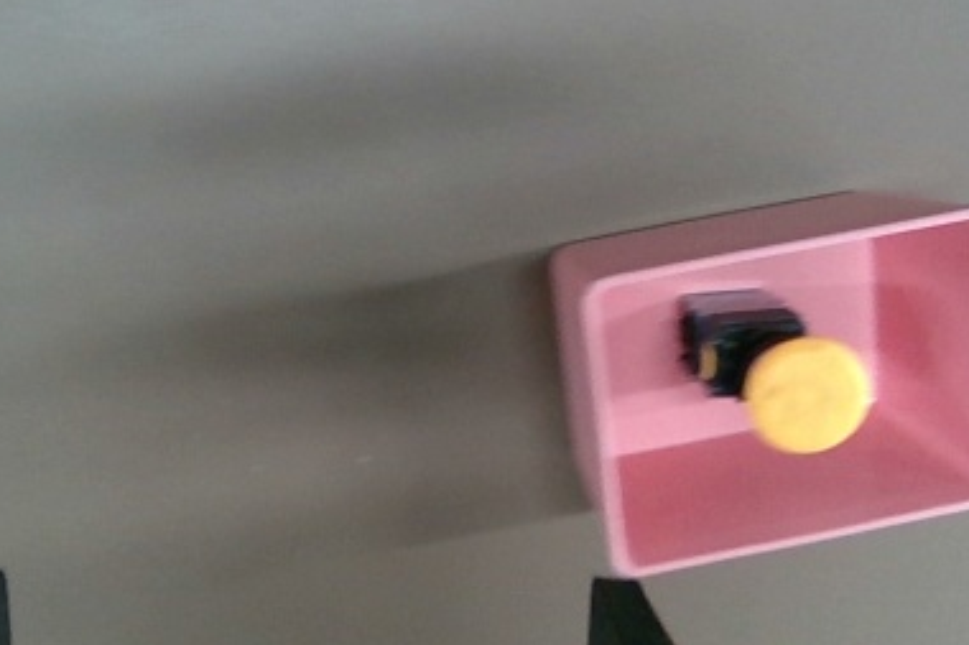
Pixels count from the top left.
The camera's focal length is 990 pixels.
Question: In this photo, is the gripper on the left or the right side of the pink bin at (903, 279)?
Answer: left

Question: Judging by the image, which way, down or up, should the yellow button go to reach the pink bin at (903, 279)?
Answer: up

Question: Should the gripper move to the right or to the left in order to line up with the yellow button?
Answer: right

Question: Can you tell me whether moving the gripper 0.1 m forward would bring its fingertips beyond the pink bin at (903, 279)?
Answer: no

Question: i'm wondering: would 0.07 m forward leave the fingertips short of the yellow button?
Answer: yes

